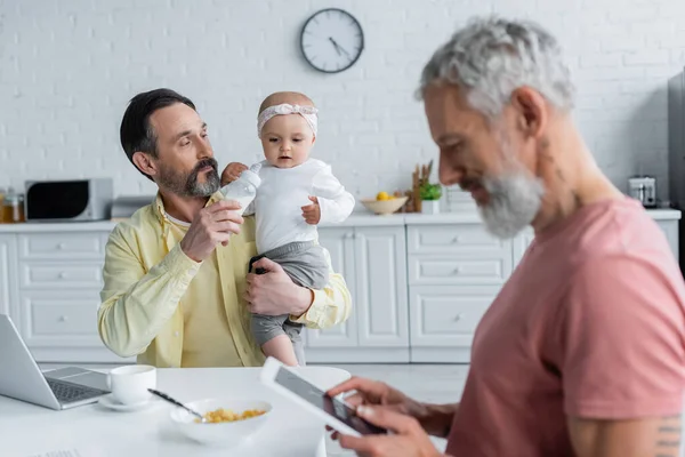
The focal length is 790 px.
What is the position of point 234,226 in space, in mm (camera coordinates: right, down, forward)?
(-271, -4, 1973)

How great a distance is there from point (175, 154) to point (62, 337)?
291 centimetres

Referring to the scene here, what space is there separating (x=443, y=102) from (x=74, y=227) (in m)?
3.96

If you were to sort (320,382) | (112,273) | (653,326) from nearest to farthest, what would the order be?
(653,326) < (320,382) < (112,273)

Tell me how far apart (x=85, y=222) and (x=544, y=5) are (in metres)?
3.04

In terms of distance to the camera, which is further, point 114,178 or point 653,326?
point 114,178

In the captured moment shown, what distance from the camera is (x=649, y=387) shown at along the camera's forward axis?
0.88 metres

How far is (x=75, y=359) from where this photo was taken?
4754 millimetres

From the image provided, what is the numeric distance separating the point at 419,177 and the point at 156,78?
1831 millimetres

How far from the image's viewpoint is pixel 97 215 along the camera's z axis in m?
4.84

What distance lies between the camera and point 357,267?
14.4ft

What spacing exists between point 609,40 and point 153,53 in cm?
283

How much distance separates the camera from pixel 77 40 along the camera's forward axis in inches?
205

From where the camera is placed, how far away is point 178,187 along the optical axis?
87.2 inches

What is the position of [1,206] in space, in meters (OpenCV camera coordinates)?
(-2.19, -0.14, 5.05)

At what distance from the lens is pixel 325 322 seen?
228cm

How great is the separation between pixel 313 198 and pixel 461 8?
9.06 feet

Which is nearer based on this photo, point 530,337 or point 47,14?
point 530,337

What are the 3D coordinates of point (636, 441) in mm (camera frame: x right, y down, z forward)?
(336, 243, 898)

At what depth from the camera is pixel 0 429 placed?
1.51 metres

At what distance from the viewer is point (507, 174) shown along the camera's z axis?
103 cm

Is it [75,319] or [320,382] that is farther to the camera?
[75,319]

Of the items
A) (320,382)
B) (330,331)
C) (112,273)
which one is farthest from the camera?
(330,331)
